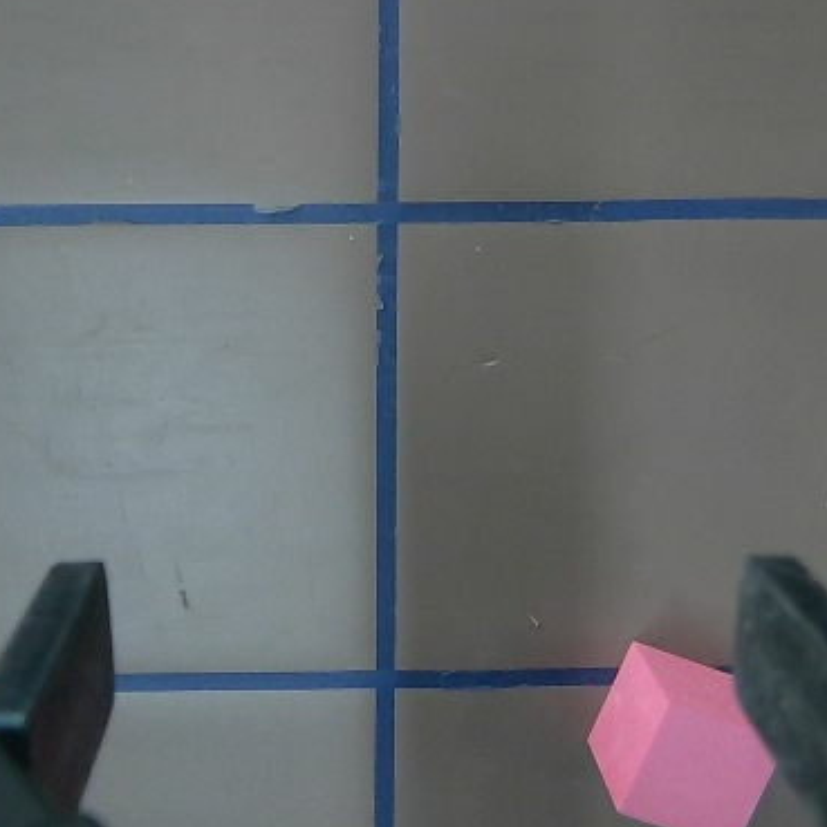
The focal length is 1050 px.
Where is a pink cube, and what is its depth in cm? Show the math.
Location: (684, 765)
Endpoints: (600, 710), (764, 783)
Size in the image = sqrt((764 - 600)^2 + (783 - 710)^2) = 180 px
True size ≈ 8.0 cm
Distance = focal length * true size / size in the image = 1050 * 8.0 / 180 = 46.7 cm
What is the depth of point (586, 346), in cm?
50.7
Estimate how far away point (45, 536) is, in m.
0.521
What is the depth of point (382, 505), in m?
0.519
